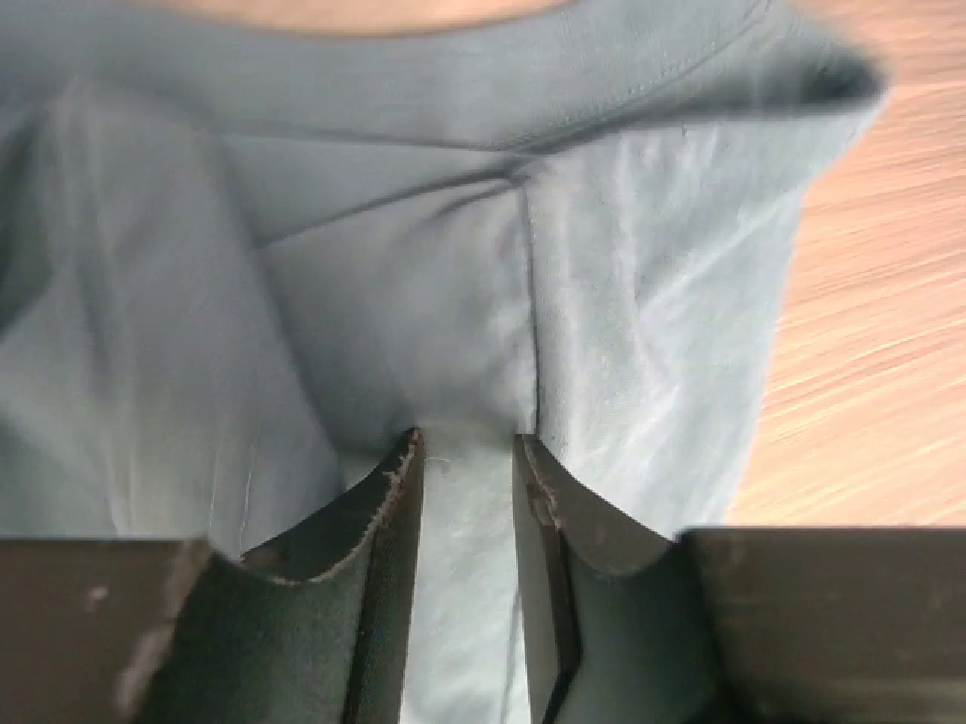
Question: Is the gripper currently to the right of the cloth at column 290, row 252, so that it must move left? Answer yes or no.
Answer: yes

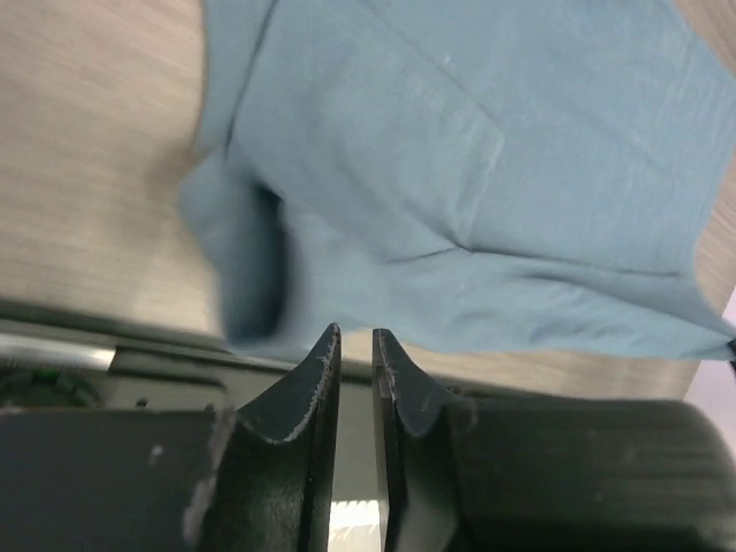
Question: Is the gripper currently to the right of the cloth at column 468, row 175, so that it must move left? Answer yes or no.
Answer: no

